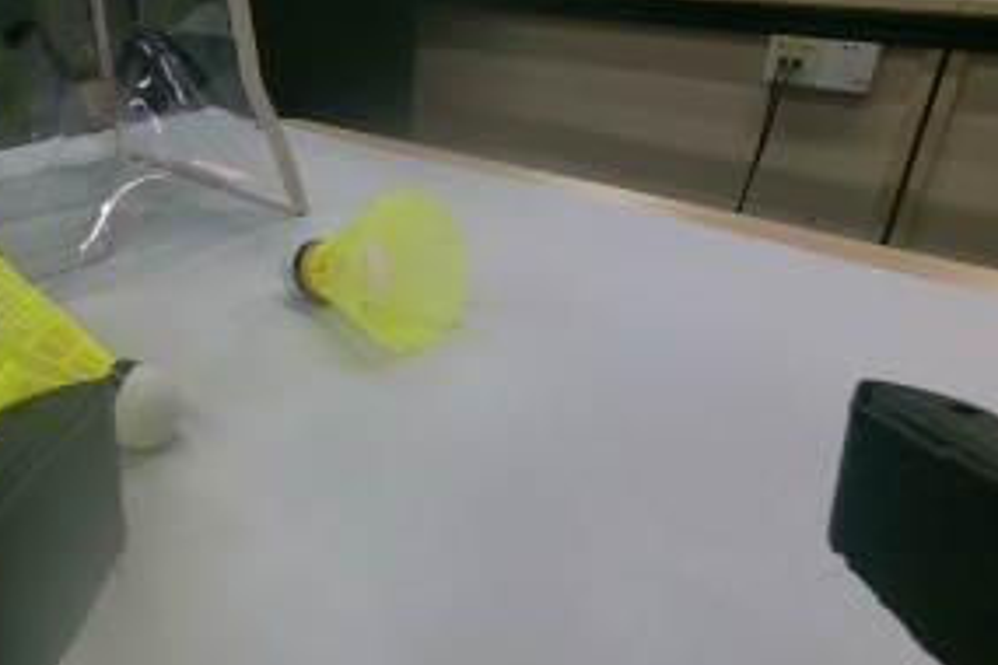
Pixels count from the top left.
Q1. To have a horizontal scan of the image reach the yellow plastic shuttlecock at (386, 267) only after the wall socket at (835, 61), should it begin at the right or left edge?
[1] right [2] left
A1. [1] right

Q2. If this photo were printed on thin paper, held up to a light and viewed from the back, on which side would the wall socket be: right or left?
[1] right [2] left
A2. [2] left

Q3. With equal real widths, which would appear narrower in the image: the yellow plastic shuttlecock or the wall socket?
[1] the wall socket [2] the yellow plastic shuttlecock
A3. [1] the wall socket

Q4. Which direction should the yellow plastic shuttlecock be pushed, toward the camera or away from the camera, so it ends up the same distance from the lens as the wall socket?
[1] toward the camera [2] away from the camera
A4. [2] away from the camera

